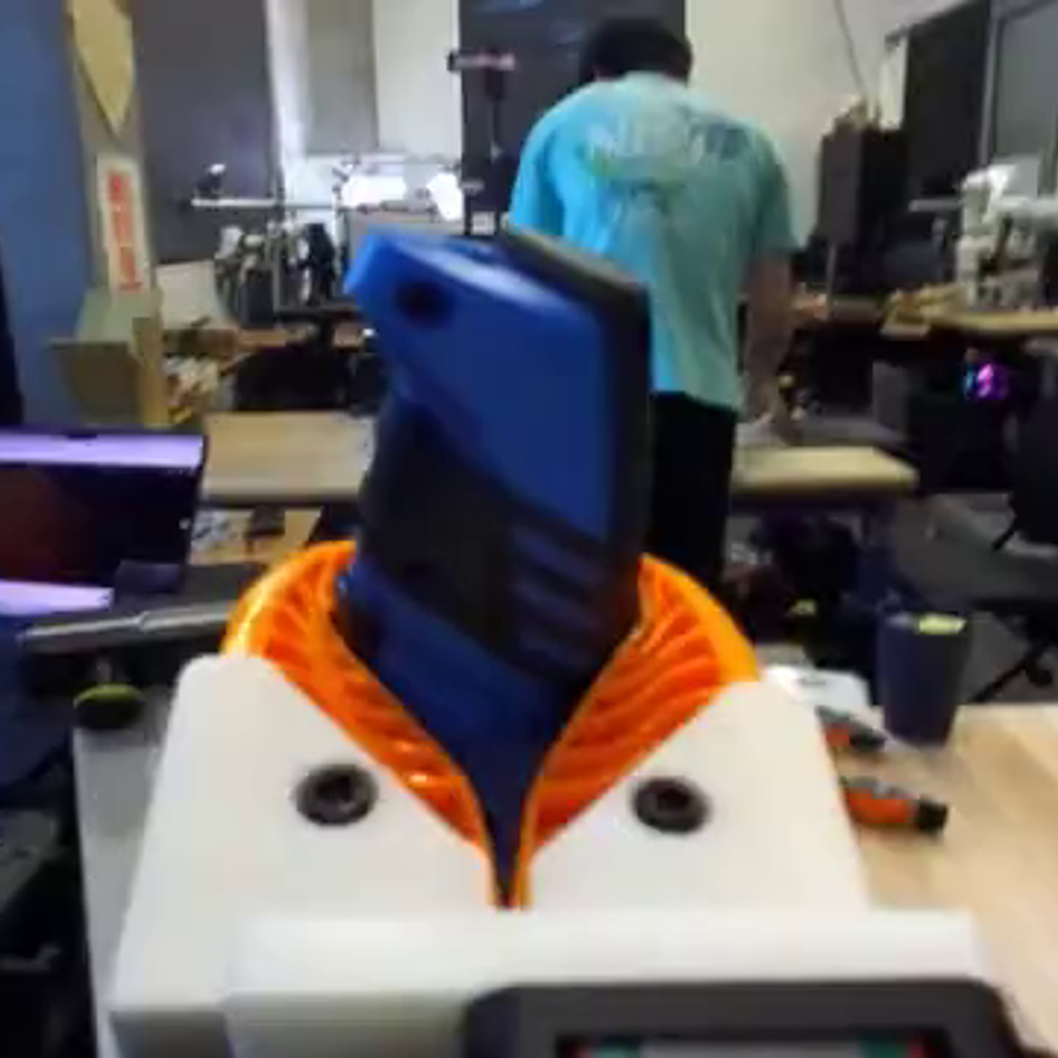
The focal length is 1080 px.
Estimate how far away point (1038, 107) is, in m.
5.343
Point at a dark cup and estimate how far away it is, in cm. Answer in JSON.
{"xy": [921, 636], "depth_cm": 86.4}
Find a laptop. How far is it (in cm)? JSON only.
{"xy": [72, 509], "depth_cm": 106.2}
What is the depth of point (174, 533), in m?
1.038
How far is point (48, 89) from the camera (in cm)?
290.9
